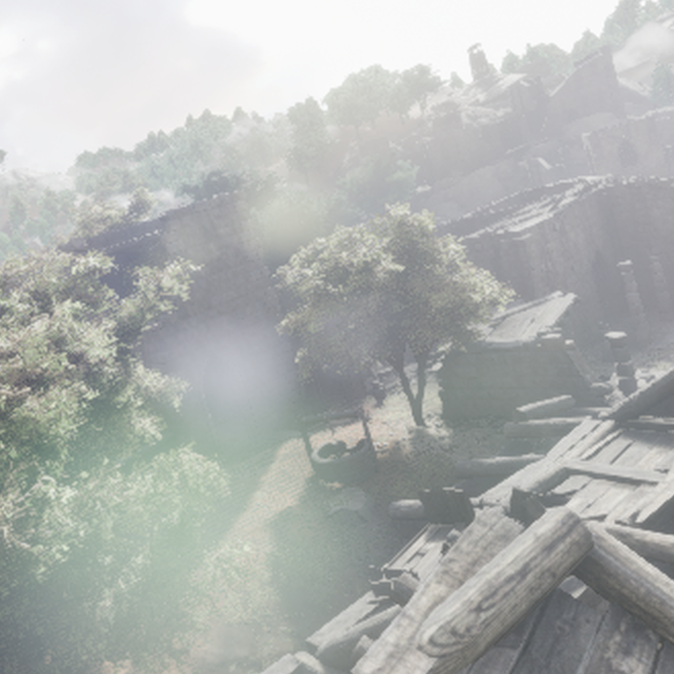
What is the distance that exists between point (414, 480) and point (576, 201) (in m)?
20.8

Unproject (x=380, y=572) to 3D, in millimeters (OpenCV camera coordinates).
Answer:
(589, 3670, 10830)

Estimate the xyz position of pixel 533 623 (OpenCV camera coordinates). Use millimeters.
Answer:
(1453, 2170, 5444)

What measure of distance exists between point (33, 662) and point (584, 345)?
30.9 meters

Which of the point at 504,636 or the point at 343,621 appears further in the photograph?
the point at 343,621

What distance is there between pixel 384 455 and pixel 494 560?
16.5m

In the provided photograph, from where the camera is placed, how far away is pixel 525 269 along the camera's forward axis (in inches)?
1221

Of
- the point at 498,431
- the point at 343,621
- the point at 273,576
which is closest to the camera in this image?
the point at 343,621

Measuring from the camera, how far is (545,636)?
5.37m

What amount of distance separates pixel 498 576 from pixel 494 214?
39249 mm

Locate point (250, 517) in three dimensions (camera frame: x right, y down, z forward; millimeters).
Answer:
(-2575, 5083, 18997)

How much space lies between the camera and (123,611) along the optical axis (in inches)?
377

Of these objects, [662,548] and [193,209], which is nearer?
[662,548]

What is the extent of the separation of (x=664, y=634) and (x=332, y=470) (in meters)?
15.3

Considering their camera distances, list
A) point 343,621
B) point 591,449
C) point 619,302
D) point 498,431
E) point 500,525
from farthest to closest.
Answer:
point 619,302, point 498,431, point 591,449, point 343,621, point 500,525

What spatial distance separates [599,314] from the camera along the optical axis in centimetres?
3650

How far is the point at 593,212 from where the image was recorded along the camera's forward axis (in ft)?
121

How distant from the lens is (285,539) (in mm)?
17519

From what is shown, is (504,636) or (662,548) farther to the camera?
(662,548)

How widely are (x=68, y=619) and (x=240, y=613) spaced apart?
5724 mm

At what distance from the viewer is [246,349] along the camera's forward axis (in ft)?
86.9

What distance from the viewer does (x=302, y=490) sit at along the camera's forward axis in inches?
809

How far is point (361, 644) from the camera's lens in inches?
194
